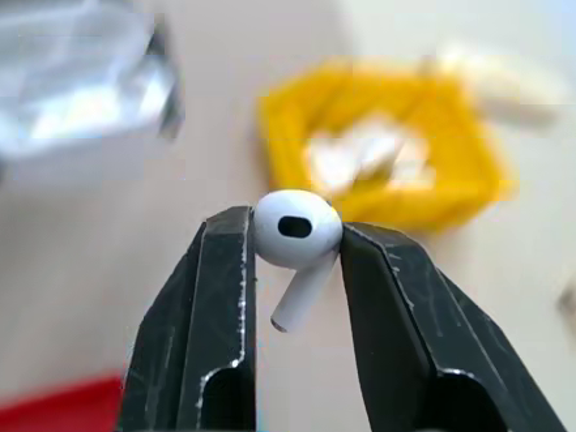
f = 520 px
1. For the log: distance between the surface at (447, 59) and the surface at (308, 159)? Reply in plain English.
Close to 24.9 centimetres.
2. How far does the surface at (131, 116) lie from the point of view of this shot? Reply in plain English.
Estimated at 13.6 centimetres.
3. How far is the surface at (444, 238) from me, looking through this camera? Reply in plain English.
It's roughly 41.4 centimetres from the lens.
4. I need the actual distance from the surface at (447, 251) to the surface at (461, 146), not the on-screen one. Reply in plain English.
Approximately 8.5 centimetres.
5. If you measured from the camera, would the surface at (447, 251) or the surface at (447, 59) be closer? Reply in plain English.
The surface at (447, 251).
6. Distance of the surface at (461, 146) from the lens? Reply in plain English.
Approximately 42.1 centimetres.
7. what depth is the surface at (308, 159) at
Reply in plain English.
Its depth is about 36.8 centimetres.
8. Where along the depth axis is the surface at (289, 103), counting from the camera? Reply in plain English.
The camera is 37.6 centimetres from the surface at (289, 103).
